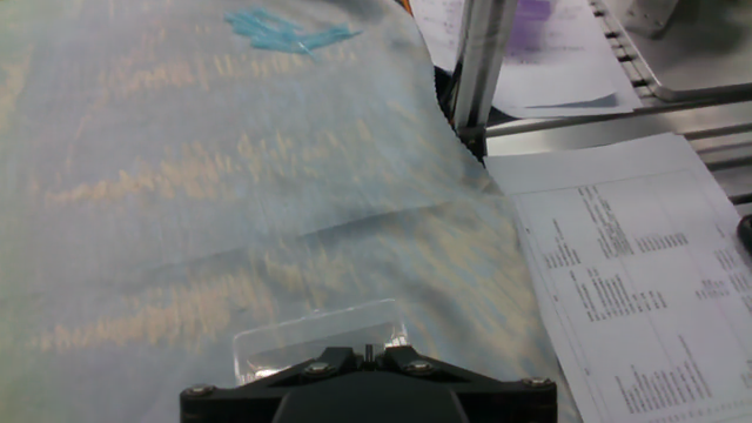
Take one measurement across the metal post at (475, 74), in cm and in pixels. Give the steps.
Physical span: about 3.5 cm
Edge pixels: (455, 71), (496, 79)
Span in the image = sqrt((496 - 455)^2 + (79 - 71)^2) = 42 px
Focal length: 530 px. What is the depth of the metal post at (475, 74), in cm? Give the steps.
Distance = focal length * physical span / span in the image = 530 * 3.5 / 42 = 44.2 cm
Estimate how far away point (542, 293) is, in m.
0.439
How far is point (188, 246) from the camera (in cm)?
45.7
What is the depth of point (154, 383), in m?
0.394
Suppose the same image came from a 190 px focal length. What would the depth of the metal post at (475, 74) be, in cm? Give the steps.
Distance = focal length * physical span / span in the image = 190 * 3.5 / 42 = 15.8 cm
